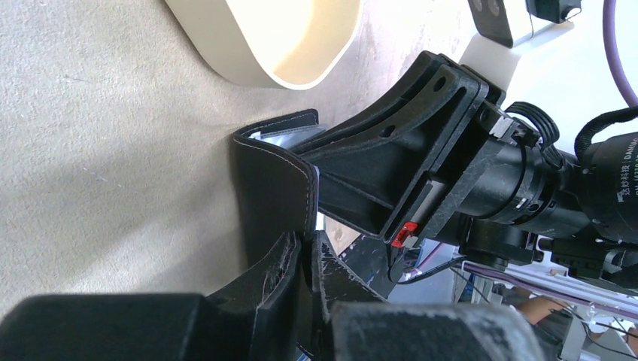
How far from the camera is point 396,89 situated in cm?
18.7

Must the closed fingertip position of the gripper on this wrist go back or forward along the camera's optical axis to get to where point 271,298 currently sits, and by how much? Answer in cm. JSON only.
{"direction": "back", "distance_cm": 7.6}

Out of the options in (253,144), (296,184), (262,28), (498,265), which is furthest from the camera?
(498,265)

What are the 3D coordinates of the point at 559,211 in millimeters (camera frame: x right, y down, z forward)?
(138, 16, 187)

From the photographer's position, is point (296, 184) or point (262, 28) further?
point (262, 28)

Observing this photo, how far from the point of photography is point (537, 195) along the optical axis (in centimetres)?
18.2

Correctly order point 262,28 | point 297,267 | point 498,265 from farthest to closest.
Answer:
point 498,265 → point 262,28 → point 297,267

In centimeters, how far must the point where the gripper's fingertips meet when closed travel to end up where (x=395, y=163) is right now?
6.2

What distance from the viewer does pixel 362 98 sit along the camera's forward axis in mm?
293

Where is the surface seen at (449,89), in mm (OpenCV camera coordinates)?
(56, -42, 144)

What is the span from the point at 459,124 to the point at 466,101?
0.036 ft

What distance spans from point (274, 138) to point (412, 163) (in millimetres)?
82

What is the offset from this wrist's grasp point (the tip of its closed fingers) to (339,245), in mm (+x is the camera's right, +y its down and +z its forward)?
(23, 34, 162)

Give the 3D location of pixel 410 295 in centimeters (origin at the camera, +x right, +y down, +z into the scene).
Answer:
(13.9, 17.9, 51.7)

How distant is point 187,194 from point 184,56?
0.219 feet

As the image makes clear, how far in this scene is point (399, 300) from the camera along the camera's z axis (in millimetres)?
484

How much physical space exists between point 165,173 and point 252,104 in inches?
2.53

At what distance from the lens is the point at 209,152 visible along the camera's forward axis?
171 mm

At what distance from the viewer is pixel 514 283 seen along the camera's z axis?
61.7cm

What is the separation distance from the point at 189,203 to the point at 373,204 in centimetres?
10.0

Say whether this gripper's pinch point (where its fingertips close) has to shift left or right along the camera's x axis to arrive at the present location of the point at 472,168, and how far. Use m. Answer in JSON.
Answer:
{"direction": "right", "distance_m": 0.080}

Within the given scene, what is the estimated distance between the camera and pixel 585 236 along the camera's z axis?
0.21m

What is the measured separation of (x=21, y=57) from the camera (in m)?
0.11

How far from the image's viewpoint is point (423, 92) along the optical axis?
0.16 metres

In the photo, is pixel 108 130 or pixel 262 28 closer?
pixel 108 130

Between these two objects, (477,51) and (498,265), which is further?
(498,265)
